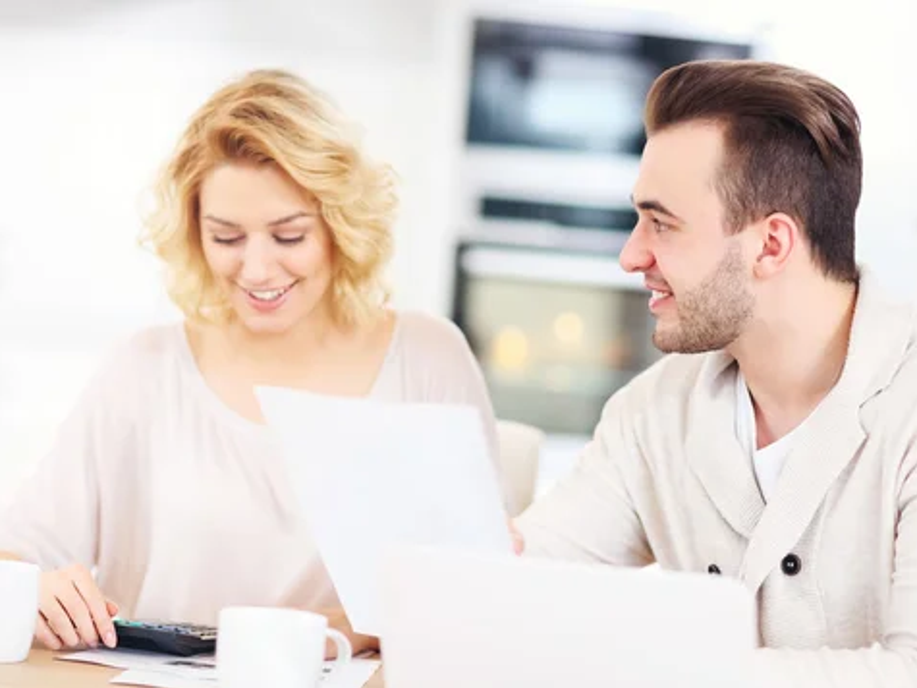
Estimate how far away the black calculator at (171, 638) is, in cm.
236.0
